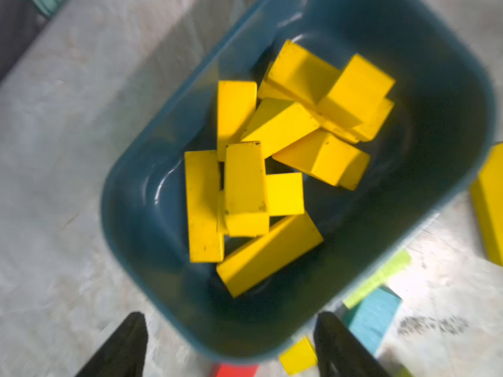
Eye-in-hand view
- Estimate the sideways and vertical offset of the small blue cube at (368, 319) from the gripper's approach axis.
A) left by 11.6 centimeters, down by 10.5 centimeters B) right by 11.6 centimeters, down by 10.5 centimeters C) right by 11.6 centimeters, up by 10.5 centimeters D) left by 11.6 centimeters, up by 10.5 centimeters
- B) right by 11.6 centimeters, down by 10.5 centimeters
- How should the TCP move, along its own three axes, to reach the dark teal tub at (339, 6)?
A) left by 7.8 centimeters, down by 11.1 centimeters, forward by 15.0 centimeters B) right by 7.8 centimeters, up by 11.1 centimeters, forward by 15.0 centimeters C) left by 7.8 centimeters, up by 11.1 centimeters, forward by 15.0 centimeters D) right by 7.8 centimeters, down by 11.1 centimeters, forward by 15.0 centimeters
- B) right by 7.8 centimeters, up by 11.1 centimeters, forward by 15.0 centimeters
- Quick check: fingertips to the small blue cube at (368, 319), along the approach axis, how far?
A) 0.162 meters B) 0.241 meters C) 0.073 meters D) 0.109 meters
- C) 0.073 meters
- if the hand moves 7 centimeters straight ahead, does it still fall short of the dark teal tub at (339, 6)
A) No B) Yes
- B) Yes
